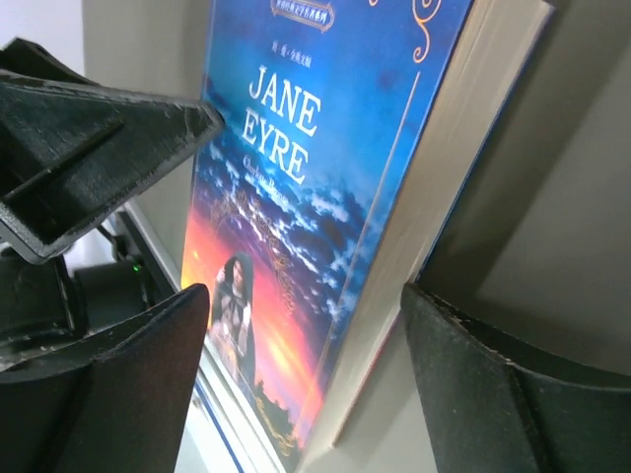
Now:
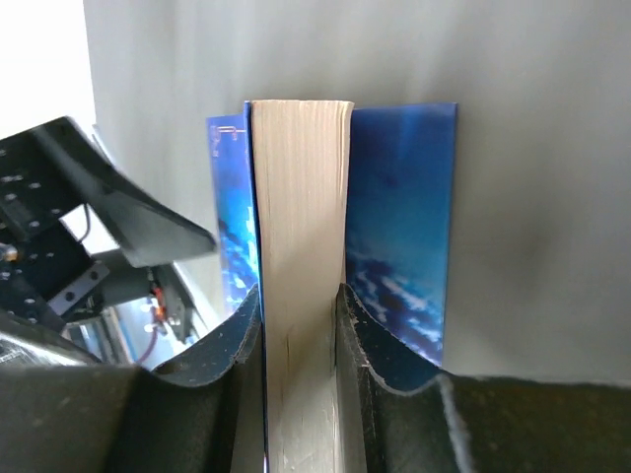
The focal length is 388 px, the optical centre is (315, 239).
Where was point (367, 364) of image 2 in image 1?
on the gripper
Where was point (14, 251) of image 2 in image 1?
out of view
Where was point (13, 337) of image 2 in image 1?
out of view
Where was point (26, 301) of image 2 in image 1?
out of view
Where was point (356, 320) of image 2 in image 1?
on the gripper
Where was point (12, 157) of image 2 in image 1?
out of view
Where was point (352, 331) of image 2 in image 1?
on the gripper
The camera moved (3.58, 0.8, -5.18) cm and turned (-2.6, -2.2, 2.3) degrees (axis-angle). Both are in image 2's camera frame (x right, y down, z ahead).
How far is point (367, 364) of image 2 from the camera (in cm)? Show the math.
Same point in image 1: it moves with the camera, so can't triangulate
Depth ≈ 7.6 cm
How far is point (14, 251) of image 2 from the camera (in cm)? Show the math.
Same point in image 1: out of view, so can't triangulate
Depth ≈ 21.1 cm
